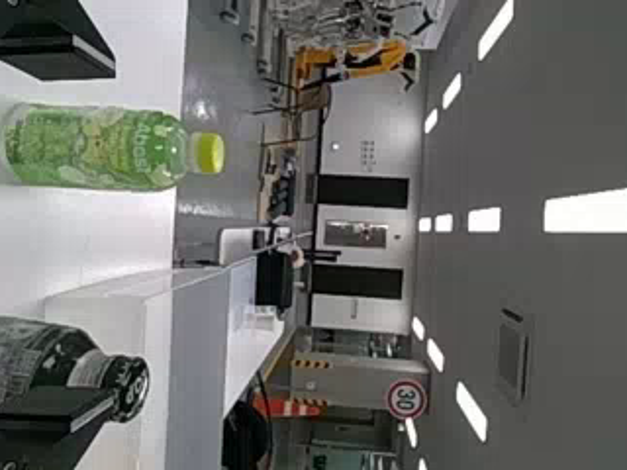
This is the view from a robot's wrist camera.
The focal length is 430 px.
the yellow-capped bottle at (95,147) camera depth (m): 0.28
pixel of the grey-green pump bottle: no grey-green pump bottle visible
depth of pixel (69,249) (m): 0.37
